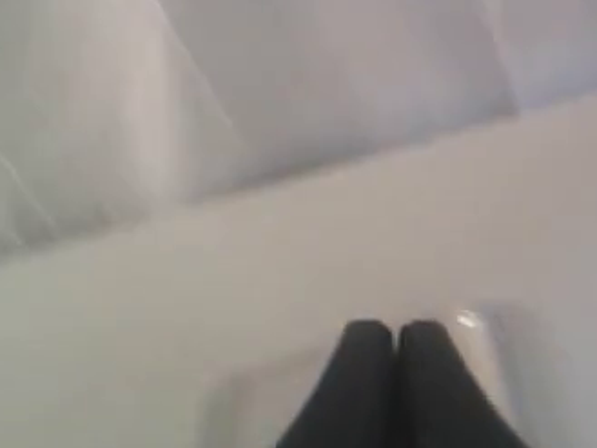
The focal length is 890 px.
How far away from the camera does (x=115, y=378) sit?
67.7cm

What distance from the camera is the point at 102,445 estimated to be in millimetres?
625

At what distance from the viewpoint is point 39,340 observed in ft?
2.459

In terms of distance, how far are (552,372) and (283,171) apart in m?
0.357

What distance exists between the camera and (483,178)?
722 mm

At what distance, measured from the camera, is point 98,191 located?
84.4 centimetres

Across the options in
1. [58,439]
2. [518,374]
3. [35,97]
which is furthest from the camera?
[35,97]

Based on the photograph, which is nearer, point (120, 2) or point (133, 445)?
point (133, 445)

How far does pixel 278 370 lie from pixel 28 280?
1.010ft

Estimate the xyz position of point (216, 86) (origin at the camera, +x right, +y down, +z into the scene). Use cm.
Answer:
(-7.0, -11.8, 76.7)

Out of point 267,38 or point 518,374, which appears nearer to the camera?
point 518,374

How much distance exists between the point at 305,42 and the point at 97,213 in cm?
26.7

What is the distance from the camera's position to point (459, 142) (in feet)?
2.546

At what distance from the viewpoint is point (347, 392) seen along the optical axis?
9.4 centimetres

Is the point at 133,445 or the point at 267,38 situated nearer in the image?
the point at 133,445

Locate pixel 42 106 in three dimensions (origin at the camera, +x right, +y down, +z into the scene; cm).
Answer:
(-21.6, -10.1, 77.9)

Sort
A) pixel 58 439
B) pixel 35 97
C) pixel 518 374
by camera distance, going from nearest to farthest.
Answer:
pixel 518 374 < pixel 58 439 < pixel 35 97

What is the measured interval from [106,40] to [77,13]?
0.031 meters

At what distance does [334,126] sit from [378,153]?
4.7 cm

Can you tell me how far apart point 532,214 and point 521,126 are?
12.7cm

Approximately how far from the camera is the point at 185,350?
67.4 cm

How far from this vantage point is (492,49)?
73.6 centimetres

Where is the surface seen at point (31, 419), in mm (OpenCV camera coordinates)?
(-187, 137, 671)
